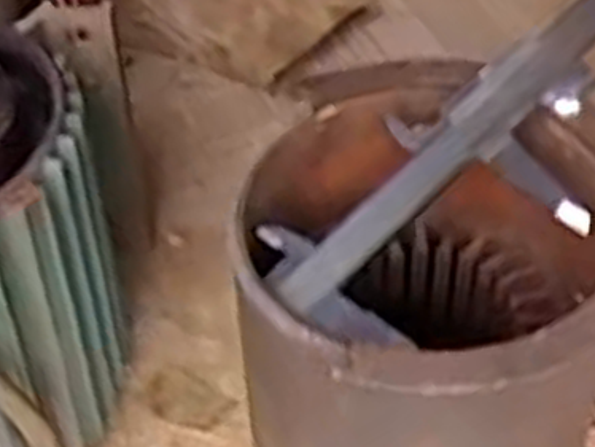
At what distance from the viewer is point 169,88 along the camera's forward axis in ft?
2.46

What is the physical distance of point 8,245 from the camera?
1.462 ft

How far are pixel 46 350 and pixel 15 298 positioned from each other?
0.108ft

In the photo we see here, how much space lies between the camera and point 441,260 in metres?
0.45

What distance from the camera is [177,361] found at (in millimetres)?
585

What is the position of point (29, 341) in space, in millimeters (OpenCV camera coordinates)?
(-107, 47, 477)

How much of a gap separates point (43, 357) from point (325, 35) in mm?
329

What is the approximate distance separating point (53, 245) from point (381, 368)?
17.5 cm

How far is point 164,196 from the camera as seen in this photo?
665 millimetres

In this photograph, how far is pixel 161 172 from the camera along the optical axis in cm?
67.5

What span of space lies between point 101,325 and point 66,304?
44 mm

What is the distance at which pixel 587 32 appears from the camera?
0.43m

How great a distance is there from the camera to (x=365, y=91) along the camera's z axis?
16.70 inches

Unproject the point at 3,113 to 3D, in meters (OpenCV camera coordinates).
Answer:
(-0.112, -0.042, 0.456)

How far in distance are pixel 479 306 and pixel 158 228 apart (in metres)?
0.25

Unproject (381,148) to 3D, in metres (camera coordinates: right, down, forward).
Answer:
(0.030, -0.027, 0.439)

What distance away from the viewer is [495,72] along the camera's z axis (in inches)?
16.34

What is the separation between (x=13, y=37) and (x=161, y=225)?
171 millimetres
